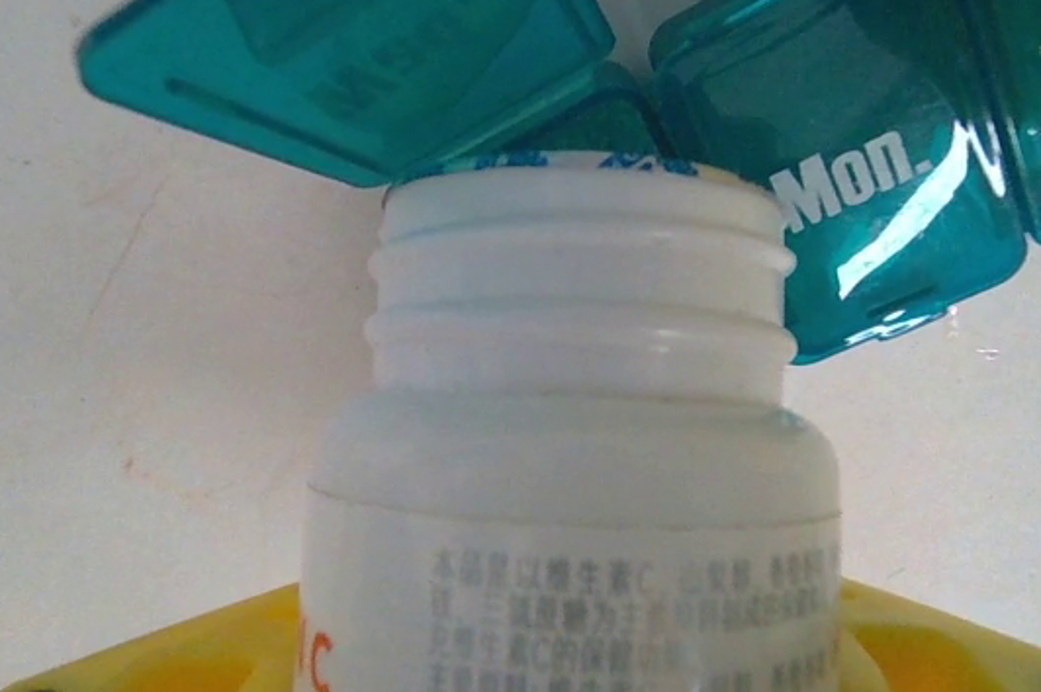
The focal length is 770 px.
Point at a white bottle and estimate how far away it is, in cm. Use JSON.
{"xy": [570, 544], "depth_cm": 5.7}
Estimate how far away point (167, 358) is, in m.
0.116
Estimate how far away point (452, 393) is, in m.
0.064
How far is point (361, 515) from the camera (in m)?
0.063
